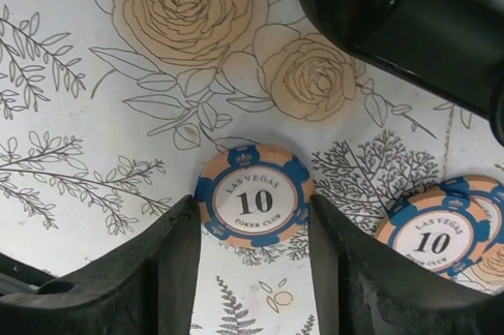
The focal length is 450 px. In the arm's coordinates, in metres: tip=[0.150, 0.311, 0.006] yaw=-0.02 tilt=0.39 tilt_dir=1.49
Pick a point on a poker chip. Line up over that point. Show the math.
Poker chip: at (254, 191)
Going straight down, the gripper lands at: (254, 205)
Gap right in the image ≈ 0.000 m
Gap up in the image ≈ 0.006 m
Image right, in the arm's axes = (cos(yaw), sin(yaw)) = (cos(-0.02), sin(-0.02)) = (1.000, -0.020)
Image up, in the arm's axes = (-sin(yaw), cos(yaw)) = (0.020, 1.000)
Move = gap right × image right + gap up × image up = 0.000 × (1.000, -0.020) + 0.006 × (0.020, 1.000) = (0.000, 0.006) m
Goal = tip + move = (0.150, 0.311) + (0.000, 0.006) = (0.150, 0.317) m
Distance to move = √(0.000² + 0.006²) = 0.006 m
Lined up to begin with (within 0.02 m)? 0.006 < 0.02, so yes
